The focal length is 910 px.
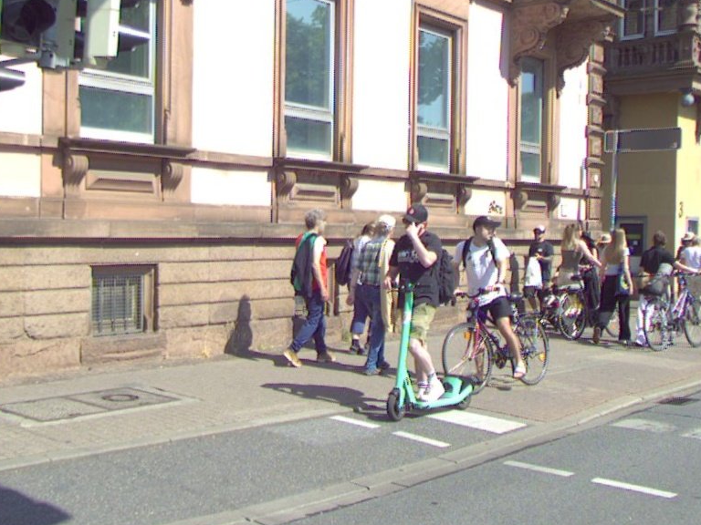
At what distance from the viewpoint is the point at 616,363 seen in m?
11.5

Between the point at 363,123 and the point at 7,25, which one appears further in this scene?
the point at 363,123

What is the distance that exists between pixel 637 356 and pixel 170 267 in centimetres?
611

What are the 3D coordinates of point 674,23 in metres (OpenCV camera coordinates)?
(8.15, -5.88, 24.13)

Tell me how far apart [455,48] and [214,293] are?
6.66 m

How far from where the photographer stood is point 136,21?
533cm

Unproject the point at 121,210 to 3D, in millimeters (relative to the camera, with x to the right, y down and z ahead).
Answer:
(-2468, -541, 9520)

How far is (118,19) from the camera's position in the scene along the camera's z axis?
17.1ft

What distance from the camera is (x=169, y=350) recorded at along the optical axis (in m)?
10.1

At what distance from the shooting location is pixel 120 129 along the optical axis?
32.0 feet

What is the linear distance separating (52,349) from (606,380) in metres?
5.83

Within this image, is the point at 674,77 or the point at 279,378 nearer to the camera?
the point at 279,378

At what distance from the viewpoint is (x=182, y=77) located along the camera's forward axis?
403 inches

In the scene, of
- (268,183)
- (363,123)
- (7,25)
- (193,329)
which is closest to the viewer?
(7,25)

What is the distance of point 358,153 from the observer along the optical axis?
13.0 metres

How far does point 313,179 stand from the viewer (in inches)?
480

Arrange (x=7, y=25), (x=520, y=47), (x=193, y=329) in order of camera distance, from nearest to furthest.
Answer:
(x=7, y=25) < (x=193, y=329) < (x=520, y=47)

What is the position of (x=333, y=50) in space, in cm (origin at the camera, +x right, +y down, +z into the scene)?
(-26, -285, 1266)

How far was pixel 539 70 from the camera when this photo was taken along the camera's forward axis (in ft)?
57.9

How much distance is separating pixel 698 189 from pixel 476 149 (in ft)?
34.2

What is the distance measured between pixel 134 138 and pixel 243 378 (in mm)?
2903

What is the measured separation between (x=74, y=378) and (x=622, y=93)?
18.3 m
